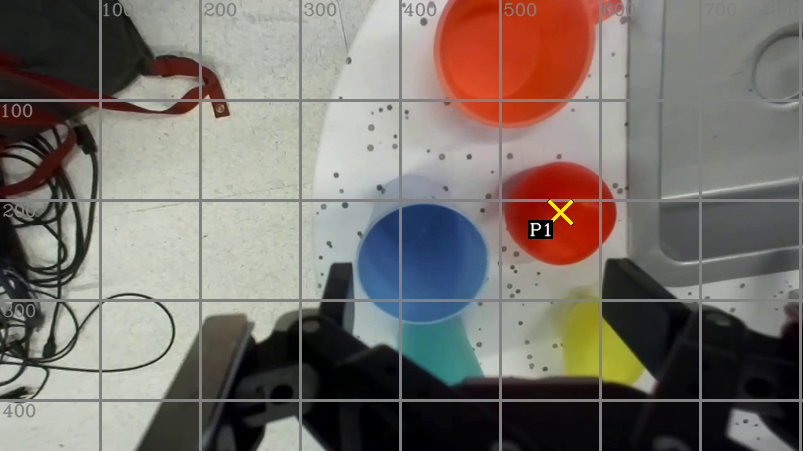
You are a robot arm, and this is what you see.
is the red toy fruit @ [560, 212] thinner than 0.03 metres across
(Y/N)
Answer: N
